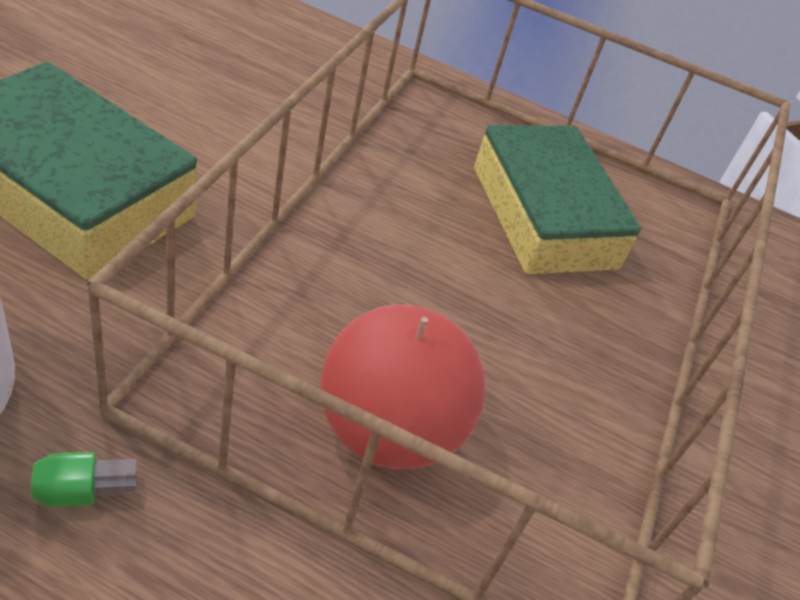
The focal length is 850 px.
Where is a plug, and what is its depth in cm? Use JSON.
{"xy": [81, 479], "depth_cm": 30.6}
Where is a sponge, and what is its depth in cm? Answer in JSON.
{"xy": [554, 199], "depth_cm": 44.8}
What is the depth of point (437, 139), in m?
0.520
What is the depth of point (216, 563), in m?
0.310
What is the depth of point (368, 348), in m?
0.319
